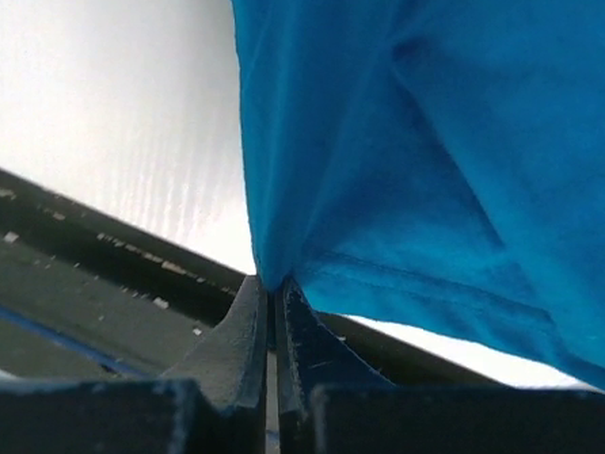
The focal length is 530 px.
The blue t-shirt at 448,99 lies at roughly 5.9 in from the camera.
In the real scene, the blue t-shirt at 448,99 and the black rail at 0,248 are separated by 8.5 in, point to point.
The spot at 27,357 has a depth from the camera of 11.8 in.
